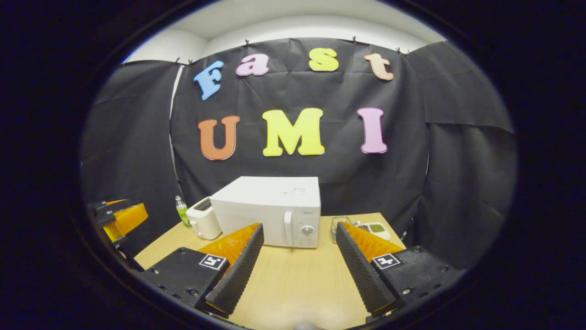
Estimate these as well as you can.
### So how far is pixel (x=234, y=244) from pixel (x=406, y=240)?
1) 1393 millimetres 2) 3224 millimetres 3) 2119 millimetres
1) 1393 millimetres

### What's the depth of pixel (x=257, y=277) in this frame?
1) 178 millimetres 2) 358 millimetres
2) 358 millimetres

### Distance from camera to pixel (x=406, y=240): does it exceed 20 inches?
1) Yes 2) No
1) Yes

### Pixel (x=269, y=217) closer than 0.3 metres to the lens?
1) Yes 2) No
2) No

